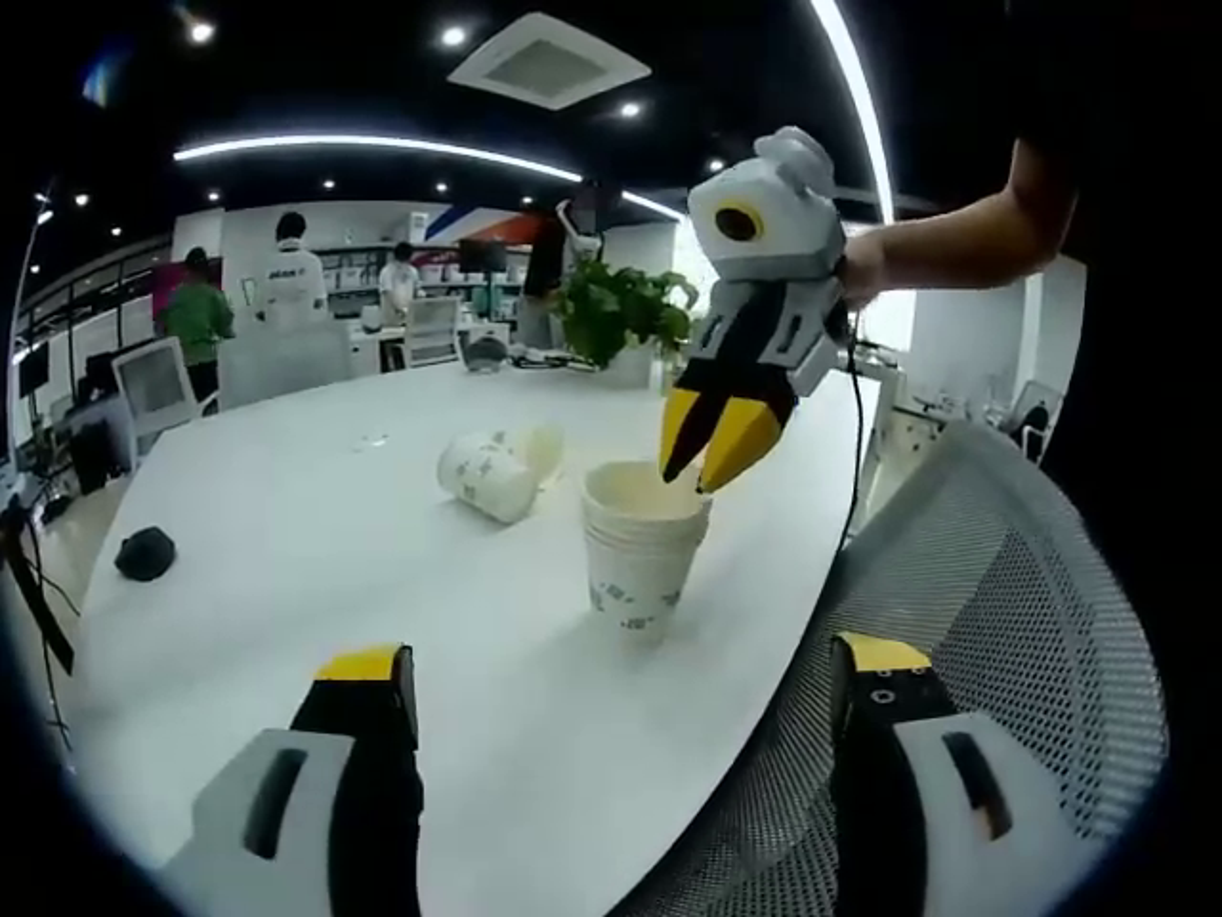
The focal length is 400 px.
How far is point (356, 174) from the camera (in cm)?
311.9
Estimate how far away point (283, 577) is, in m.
0.239
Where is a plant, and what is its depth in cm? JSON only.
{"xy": [604, 306], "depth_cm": 80.4}
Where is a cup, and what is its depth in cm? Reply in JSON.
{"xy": [646, 524], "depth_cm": 18.8}
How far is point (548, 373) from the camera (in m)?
1.075
